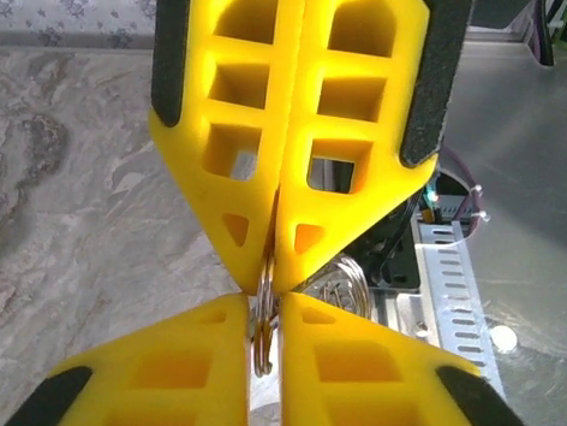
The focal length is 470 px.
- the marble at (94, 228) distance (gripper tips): 39.5 centimetres
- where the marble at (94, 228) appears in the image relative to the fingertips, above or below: above
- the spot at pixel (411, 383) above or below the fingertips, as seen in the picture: below
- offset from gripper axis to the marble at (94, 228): left 16.0 centimetres; down 19.6 centimetres
